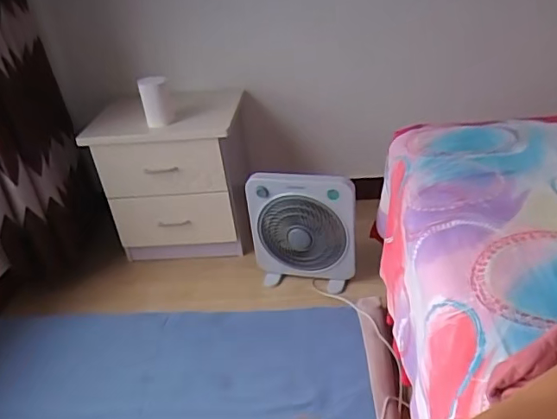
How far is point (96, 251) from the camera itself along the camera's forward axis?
194.4 centimetres

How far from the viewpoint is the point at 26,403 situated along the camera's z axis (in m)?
1.323

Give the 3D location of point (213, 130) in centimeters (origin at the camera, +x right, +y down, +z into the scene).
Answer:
(-20.9, -25.6, 167.6)

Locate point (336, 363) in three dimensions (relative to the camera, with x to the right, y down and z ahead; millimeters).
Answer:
(149, 396, 1316)

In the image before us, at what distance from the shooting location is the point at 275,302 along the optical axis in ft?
5.766

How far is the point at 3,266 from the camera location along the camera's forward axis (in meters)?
1.793

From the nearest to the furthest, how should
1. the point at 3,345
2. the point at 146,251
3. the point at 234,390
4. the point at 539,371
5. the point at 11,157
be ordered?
the point at 539,371 → the point at 234,390 → the point at 3,345 → the point at 11,157 → the point at 146,251

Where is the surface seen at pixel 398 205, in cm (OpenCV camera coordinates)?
(28.3, -1.0, 120.3)

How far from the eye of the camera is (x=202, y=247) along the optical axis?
192.7 cm

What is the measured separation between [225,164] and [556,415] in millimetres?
1574

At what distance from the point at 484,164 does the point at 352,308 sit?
569 millimetres

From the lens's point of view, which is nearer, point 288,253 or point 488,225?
point 488,225

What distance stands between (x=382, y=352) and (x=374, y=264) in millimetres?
580

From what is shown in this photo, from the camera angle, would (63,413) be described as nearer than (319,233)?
Yes

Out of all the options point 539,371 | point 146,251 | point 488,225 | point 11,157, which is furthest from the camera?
point 146,251

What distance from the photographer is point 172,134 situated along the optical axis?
5.611ft

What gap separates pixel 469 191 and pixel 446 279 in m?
0.257

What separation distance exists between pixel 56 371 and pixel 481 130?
1.319 meters

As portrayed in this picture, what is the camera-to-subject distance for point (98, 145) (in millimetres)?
1747

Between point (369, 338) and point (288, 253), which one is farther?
point (288, 253)

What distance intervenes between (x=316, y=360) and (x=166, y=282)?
78.9cm

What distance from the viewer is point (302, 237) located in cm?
163.2

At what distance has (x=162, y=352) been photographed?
137.6cm
